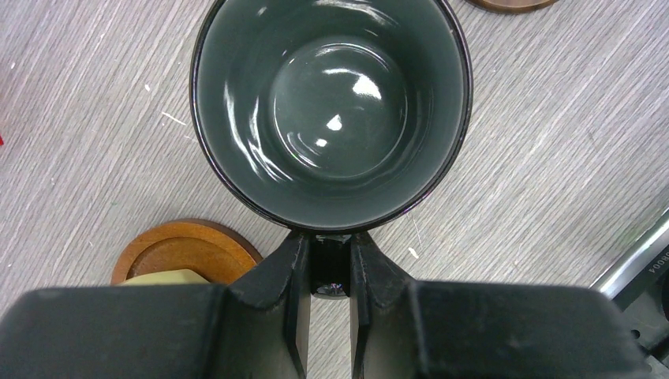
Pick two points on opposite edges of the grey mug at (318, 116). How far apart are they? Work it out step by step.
Actual size ≈ 8.8 cm
Edges: (192, 116), (469, 116)
Size in pixels = 469 - 192 = 277 px
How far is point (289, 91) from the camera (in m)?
0.13
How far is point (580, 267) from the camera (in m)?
0.20
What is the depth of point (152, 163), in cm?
21.8
